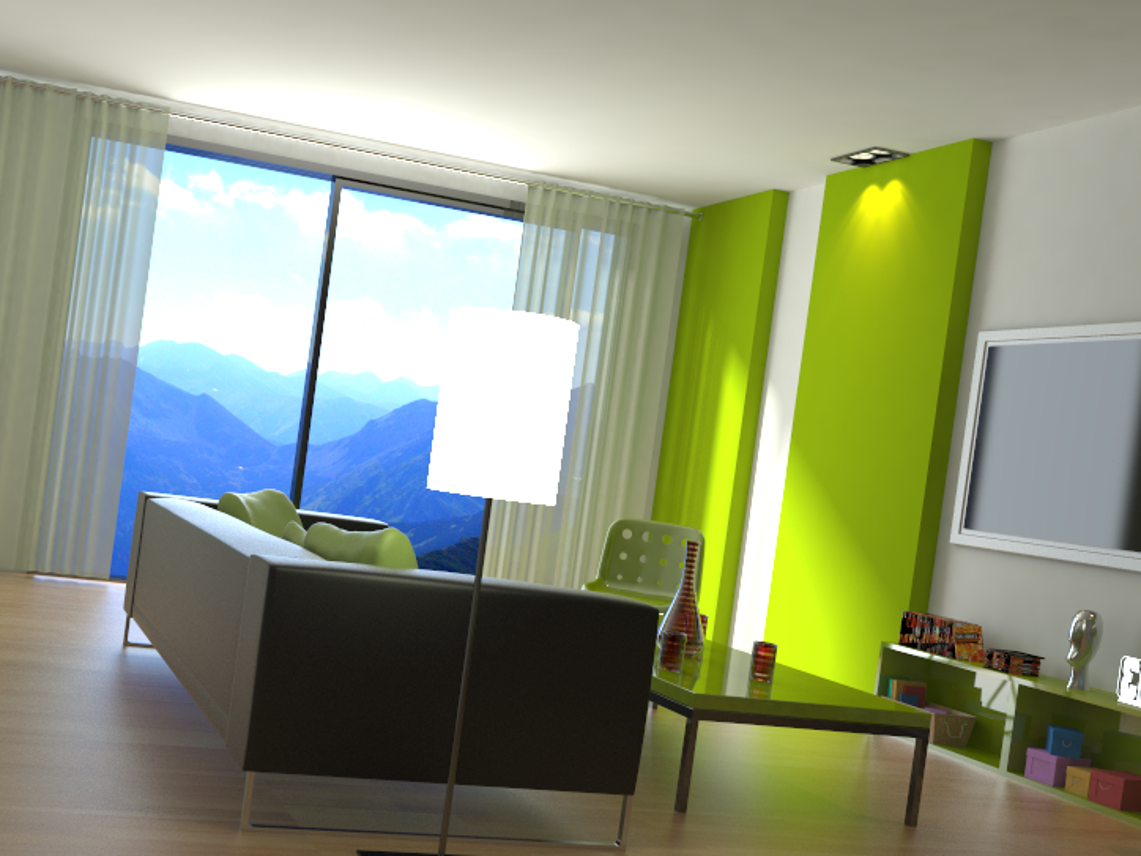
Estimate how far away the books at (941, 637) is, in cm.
588.8
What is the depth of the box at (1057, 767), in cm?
519.9
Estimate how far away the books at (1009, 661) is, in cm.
549.7
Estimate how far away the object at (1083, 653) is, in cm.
519.7
